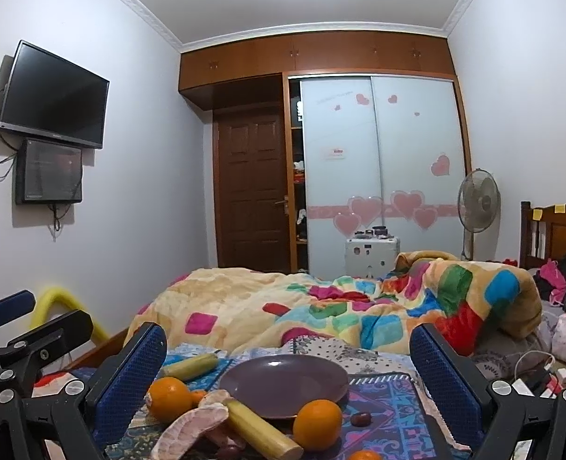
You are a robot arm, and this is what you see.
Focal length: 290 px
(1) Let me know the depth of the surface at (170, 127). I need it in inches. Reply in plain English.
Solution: The z-distance from the camera to the surface at (170, 127) is 92.6 inches.
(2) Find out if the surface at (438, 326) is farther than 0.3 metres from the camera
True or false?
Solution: true
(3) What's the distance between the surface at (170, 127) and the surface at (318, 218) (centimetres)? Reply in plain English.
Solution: The surface at (170, 127) and the surface at (318, 218) are 154.7 centimetres apart.
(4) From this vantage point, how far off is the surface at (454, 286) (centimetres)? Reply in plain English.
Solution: Seen from the camera, the surface at (454, 286) lies at a depth of 72.9 centimetres.
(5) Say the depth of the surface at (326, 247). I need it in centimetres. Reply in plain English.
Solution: From the lens, the surface at (326, 247) is about 231.5 centimetres away.
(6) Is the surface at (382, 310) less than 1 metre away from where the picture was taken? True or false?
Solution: true
